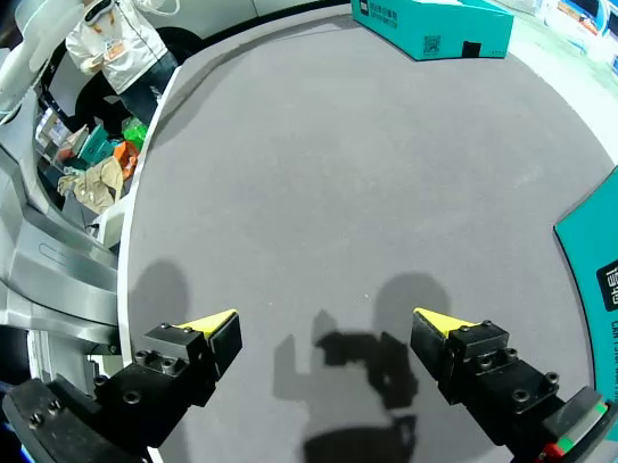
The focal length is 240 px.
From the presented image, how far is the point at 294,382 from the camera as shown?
205 mm

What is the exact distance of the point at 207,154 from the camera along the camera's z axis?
0.37 m

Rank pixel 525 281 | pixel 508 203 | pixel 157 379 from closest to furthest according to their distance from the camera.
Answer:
pixel 157 379 → pixel 525 281 → pixel 508 203

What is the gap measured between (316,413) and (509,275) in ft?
0.80

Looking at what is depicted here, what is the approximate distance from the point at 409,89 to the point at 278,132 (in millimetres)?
232

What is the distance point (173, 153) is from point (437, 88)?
0.51m

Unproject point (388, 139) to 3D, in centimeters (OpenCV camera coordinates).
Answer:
(10.5, -12.4, 29.4)

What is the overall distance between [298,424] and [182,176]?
15.53 inches

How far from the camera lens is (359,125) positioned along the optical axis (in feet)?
1.03

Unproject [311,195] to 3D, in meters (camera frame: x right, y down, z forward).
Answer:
(0.002, -0.043, 0.286)

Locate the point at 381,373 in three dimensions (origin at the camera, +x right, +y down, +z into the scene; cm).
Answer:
(6.6, 13.4, 19.0)

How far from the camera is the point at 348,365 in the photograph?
0.659 ft

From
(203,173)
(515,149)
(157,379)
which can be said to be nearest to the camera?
(157,379)

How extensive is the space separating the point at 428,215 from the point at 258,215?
19.8 cm

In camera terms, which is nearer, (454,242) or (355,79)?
(454,242)

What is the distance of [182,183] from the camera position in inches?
14.11

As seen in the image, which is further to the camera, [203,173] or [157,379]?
[203,173]

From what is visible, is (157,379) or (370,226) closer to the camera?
(157,379)

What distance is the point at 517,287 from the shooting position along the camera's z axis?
181 millimetres

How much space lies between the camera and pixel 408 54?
0.38m

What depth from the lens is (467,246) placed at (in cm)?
21.5

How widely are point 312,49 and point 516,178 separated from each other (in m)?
0.51

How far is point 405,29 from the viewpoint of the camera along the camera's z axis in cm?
33.1
